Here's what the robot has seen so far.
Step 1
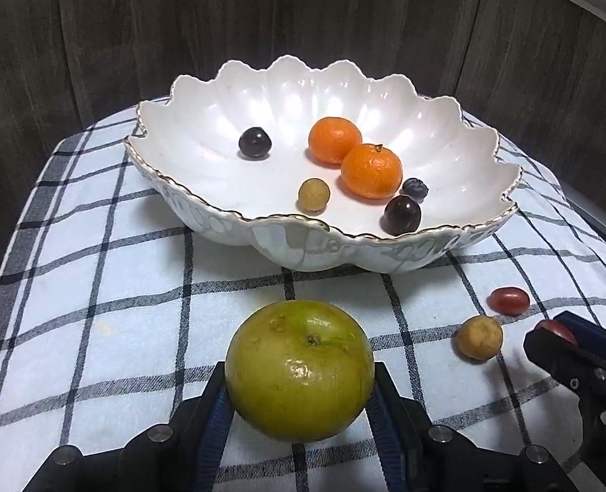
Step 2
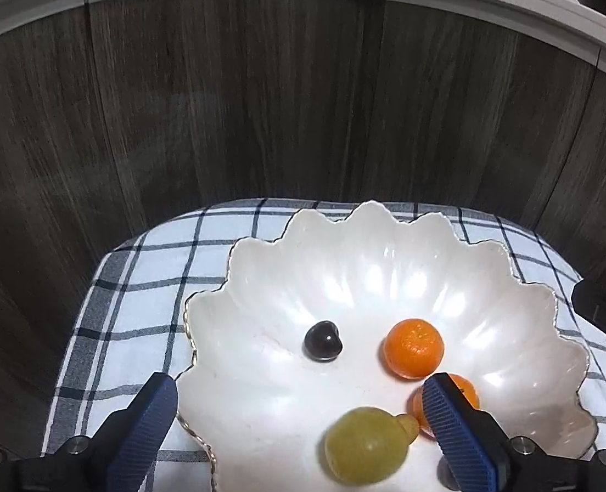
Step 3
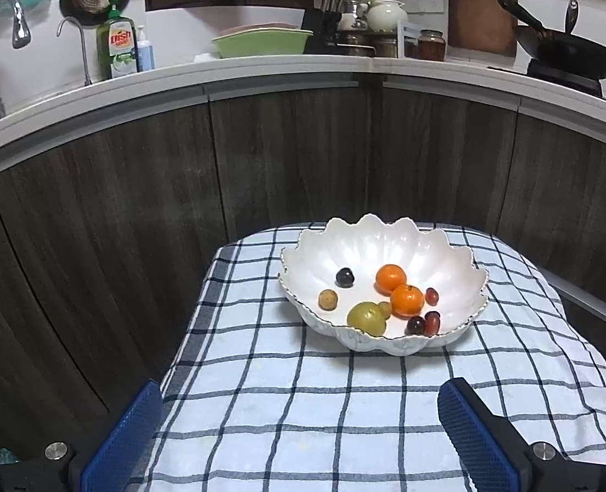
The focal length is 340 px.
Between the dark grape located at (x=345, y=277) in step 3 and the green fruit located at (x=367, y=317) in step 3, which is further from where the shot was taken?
dark grape
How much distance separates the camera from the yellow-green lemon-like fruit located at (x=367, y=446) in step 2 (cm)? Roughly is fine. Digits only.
15
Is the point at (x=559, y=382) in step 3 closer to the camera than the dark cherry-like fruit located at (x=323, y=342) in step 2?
No
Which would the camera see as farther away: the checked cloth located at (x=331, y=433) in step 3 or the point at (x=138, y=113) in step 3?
point at (x=138, y=113) in step 3
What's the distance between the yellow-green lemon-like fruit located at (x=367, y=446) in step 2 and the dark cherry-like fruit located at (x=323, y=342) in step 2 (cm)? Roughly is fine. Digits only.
9
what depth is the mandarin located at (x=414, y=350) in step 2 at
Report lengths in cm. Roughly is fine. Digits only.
21
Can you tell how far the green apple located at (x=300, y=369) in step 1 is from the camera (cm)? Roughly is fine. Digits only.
9
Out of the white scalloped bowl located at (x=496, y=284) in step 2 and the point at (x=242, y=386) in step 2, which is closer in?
point at (x=242, y=386) in step 2
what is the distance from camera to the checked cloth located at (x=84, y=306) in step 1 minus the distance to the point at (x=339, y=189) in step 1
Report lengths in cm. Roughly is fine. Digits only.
-9
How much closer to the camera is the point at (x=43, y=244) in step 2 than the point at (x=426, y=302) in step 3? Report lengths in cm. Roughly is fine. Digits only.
15
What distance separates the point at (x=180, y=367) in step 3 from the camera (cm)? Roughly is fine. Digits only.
37
